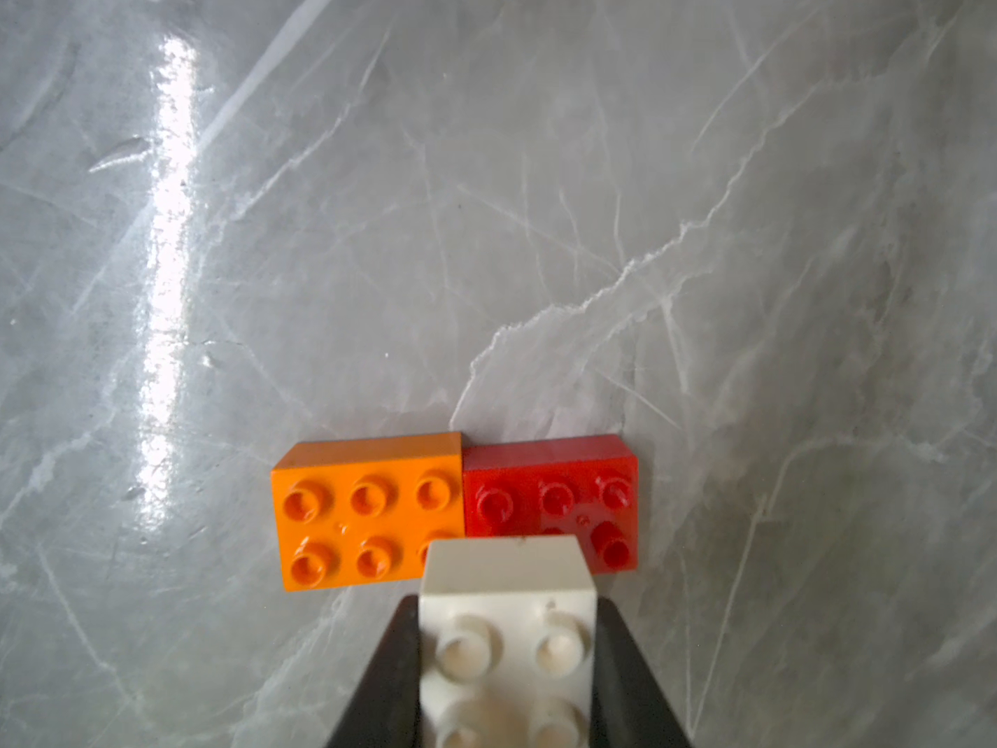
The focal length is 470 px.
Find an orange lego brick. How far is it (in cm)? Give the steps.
Pixel: (367, 499)
Opposite edges: (275, 518), (462, 505)
Apparent size = sqrt((462 - 275)^2 + (518 - 505)^2) = 187 px
Physical size: about 4.7 cm
Distance from the camera = focal length * physical size / apparent size = 470 * 4.7 / 187 = 11.8 cm
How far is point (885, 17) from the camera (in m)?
0.137
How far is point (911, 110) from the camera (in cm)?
14.3
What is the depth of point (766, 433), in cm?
15.4
